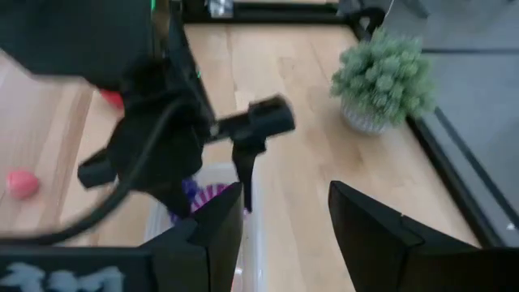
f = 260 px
How far ahead of the fingertips, along the gripper's axis, is the pink fruit at (x=22, y=181) (millimeters)? -> 183
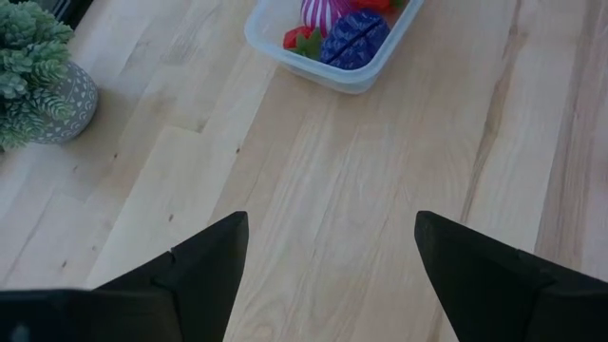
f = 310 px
How far ahead of the fingertips, along the gripper's axis, is the strawberry at (x=290, y=41) (millimeters)? -> 187
